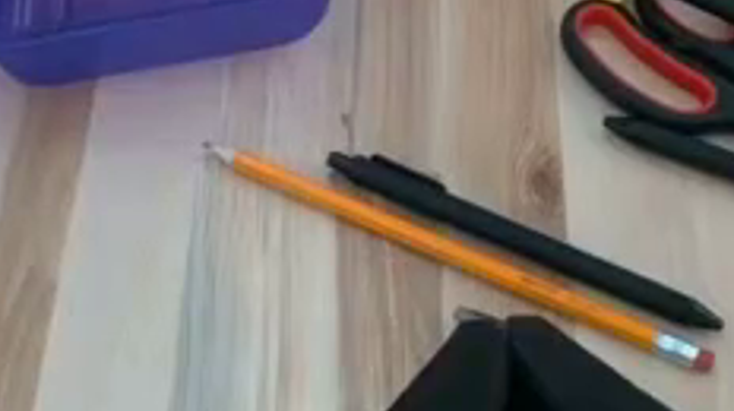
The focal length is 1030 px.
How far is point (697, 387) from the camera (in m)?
0.33
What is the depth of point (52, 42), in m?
0.36
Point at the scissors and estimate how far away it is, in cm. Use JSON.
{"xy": [697, 86], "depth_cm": 37.9}
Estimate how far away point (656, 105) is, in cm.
37.3
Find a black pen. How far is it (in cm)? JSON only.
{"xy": [381, 175], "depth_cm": 35.9}
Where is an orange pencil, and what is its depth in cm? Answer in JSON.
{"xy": [457, 257], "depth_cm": 34.4}
